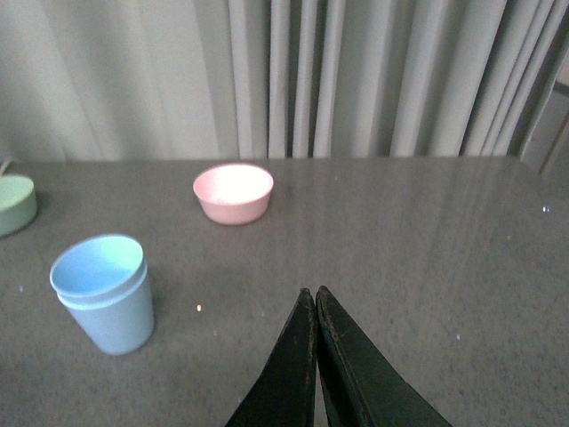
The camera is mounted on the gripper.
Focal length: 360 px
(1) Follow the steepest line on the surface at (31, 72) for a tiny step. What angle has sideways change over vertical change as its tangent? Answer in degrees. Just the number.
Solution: 3
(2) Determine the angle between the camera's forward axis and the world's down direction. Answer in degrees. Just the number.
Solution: 56
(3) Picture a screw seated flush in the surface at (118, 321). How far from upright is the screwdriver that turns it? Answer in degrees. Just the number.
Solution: 85
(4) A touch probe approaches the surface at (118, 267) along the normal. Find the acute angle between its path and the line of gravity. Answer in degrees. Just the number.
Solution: 83
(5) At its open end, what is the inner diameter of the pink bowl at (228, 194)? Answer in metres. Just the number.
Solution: 0.112
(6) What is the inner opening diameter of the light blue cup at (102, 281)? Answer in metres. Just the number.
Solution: 0.070
